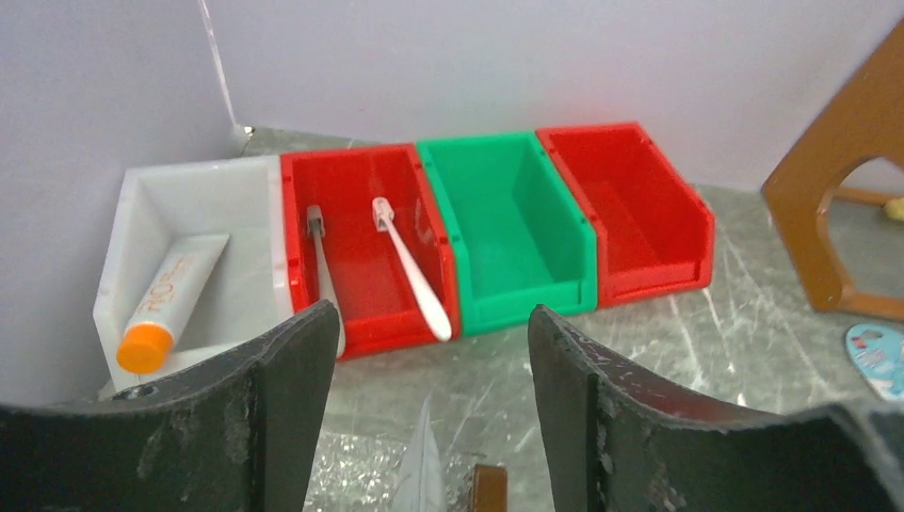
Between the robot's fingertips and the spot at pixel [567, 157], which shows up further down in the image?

the robot's fingertips

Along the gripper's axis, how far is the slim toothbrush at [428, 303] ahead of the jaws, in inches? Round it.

4 in

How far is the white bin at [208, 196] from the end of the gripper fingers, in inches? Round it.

13 in

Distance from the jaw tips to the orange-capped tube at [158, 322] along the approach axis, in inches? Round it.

3 in

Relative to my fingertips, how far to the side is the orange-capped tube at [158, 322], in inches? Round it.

7 in to the left

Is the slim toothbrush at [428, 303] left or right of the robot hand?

left

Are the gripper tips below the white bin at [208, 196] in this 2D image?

yes

